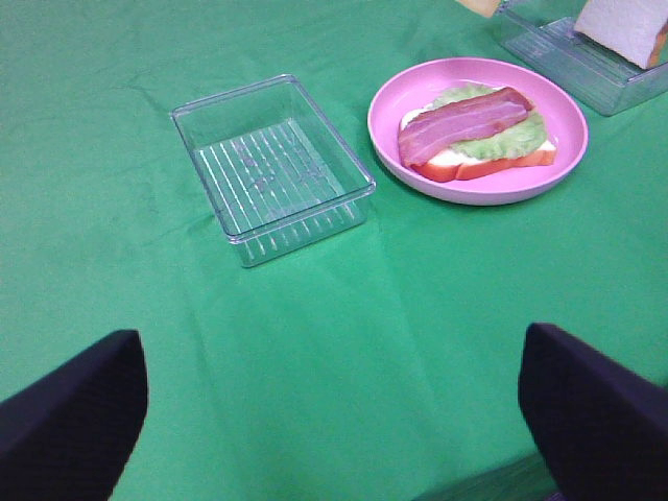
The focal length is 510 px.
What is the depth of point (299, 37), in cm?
68.3
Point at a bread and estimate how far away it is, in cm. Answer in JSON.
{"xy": [629, 26], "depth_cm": 59.4}
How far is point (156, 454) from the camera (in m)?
0.345
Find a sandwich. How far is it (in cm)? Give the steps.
Pixel: (478, 130)
Endpoints: (398, 144), (542, 118)
Size in the image = √((542 − 398)² + (144 − 118)²) = 146 px
Physical size ≈ 14.7 cm
Depth = focal length × physical size / size in the image = 510 × 14.7 / 146 = 51.3 cm
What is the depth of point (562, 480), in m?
0.104
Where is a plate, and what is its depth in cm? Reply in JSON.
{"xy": [419, 84], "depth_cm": 57.5}
